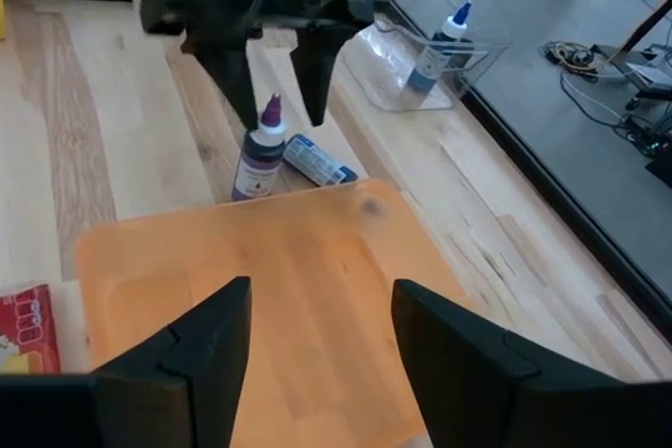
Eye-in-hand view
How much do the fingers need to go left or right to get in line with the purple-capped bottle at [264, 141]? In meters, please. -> Maybe 0.027 m left.
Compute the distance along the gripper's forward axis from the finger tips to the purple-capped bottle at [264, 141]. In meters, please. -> About 0.226 m, forward only.
